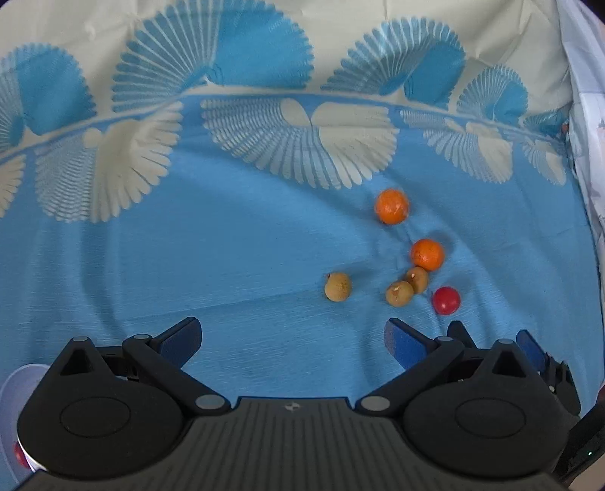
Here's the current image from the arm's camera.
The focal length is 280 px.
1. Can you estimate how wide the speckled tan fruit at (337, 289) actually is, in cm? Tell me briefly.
The real width of the speckled tan fruit at (337, 289) is roughly 2.4 centimetres.
